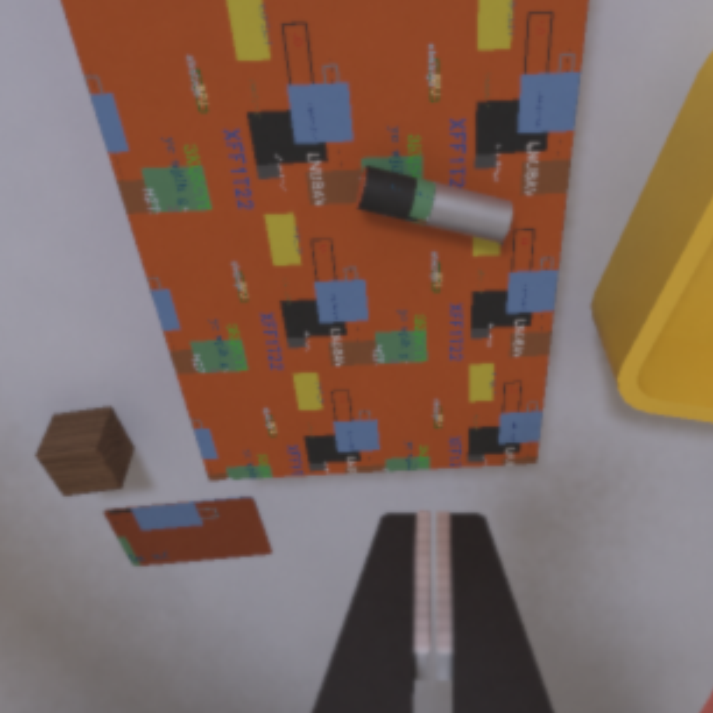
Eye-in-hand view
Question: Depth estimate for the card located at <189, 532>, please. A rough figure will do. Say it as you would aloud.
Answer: Four hundred fifty-six millimetres

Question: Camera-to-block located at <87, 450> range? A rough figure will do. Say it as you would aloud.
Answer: Three hundred seventy-one millimetres

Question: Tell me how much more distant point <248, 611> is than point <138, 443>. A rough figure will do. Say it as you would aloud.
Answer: One hundred millimetres

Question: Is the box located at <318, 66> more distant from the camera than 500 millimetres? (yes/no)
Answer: No

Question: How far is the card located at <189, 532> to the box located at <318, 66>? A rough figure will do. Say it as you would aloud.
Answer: Three hundred two millimetres

